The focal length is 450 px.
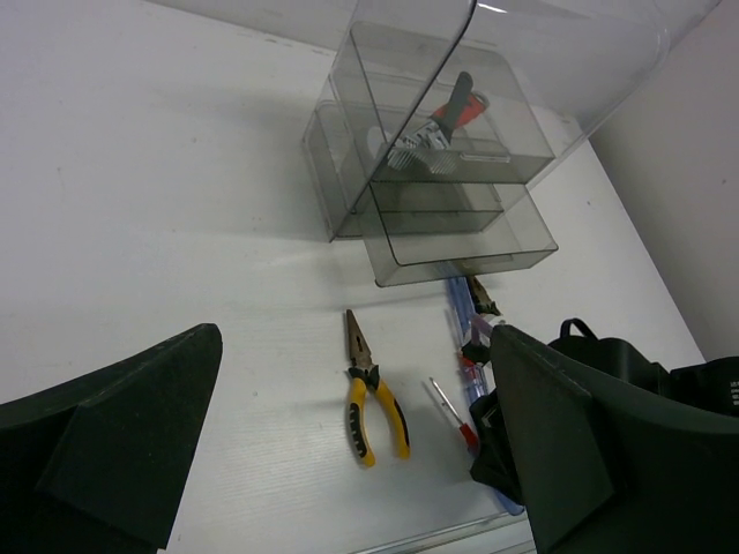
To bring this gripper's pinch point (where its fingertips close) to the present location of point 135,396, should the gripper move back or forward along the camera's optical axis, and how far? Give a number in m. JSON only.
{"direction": "back", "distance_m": 0.052}

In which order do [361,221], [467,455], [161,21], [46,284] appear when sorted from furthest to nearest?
1. [161,21]
2. [361,221]
3. [467,455]
4. [46,284]

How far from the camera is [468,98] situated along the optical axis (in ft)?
1.508

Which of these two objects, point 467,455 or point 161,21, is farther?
point 161,21

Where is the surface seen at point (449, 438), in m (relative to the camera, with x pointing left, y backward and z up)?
(-0.081, -0.472, -0.162)

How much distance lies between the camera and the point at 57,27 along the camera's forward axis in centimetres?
51.7

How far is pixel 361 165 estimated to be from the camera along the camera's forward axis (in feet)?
1.508

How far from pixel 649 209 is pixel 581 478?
925mm

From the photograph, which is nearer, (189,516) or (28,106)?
(189,516)

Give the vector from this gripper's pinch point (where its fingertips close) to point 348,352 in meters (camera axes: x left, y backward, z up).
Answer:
(0.020, -0.322, -0.056)

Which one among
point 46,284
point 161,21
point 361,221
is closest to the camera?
point 46,284

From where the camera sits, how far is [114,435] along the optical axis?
9.0cm

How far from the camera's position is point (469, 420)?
492 mm

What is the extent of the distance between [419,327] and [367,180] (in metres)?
0.181

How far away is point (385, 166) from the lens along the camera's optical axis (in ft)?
1.483

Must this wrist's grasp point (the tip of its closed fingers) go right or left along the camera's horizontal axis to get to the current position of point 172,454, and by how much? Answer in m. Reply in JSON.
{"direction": "left", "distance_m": 0.046}

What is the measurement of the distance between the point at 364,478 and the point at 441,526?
8.8 cm

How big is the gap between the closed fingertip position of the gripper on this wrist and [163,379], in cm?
6.1

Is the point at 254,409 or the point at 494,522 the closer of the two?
the point at 254,409

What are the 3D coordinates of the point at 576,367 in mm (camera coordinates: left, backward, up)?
(-47, -104, -19)

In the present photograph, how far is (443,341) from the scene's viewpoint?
531mm

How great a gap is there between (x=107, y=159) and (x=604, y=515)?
1.727ft

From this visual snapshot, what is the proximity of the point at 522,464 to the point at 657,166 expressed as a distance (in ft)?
3.002

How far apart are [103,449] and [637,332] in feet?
2.490

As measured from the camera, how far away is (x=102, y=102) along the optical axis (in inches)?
19.47

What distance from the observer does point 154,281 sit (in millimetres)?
424

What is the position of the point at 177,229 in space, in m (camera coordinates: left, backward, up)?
(0.200, -0.459, 0.056)
